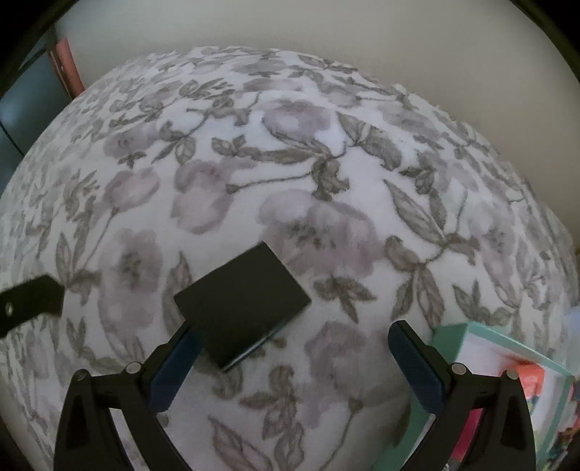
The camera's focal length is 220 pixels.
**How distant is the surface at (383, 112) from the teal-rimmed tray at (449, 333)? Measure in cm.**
I get 21.6 cm.

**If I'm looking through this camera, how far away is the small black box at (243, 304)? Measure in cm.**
Somewhere near 9.2 cm.

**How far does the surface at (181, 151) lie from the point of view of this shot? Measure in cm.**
Close to 15.6 cm.

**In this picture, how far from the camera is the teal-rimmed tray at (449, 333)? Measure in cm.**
Approximately 9.6 cm.

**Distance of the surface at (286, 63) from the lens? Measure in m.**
Depth: 0.225 m.

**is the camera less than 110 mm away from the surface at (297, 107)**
No

